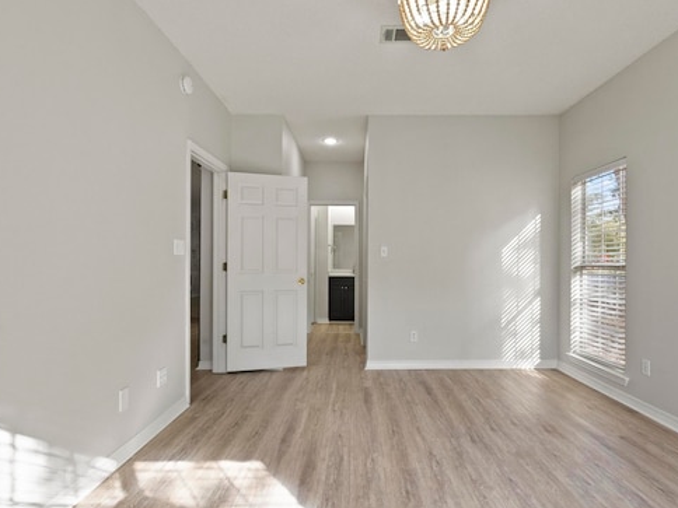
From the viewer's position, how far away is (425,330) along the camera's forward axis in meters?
4.07

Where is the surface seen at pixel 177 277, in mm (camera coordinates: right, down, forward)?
(-1206, 177, 2944)

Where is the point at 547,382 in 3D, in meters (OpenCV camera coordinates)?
(2.00, 1.23, 3.54)

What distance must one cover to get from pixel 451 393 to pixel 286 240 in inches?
87.4

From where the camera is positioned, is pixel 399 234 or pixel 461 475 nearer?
pixel 461 475

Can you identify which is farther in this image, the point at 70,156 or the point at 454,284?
the point at 454,284

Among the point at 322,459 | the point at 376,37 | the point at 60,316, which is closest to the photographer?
the point at 60,316

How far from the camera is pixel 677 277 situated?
8.24ft

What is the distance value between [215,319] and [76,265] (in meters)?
2.26

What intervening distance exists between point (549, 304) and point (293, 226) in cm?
289

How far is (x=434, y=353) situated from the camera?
160 inches

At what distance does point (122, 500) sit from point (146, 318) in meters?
1.00

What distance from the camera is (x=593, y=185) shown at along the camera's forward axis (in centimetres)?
348

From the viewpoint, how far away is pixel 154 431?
8.54 ft

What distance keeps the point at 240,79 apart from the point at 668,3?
3.12 m

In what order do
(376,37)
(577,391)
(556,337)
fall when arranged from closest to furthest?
(376,37), (577,391), (556,337)

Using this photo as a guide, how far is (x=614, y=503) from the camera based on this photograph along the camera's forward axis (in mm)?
1756

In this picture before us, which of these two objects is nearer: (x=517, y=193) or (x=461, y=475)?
(x=461, y=475)

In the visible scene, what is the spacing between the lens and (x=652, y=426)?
2.57 metres

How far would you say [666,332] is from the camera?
102 inches

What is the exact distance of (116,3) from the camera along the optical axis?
7.19 feet

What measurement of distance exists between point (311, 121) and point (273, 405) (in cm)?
305

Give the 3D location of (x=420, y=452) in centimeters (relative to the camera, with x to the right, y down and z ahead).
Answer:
(50, 120, 228)
